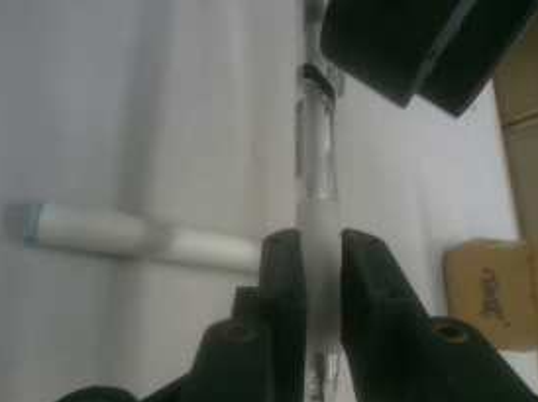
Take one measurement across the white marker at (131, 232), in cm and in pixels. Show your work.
Physical size ≈ 1.3 cm
Endpoints: (128, 257), (134, 216)
Size in the image = √((134 - 128)² + (257 - 216)²) = 41 px
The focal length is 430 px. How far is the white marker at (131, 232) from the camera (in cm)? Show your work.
Distance from the camera = focal length × physical size / size in the image = 430 × 1.3 / 41 = 13.6 cm
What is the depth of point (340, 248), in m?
0.094
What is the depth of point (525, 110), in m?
1.605
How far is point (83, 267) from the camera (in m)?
0.128
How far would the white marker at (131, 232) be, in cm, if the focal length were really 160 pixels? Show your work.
Distance from the camera = focal length × physical size / size in the image = 160 × 1.3 / 41 = 5.1 cm
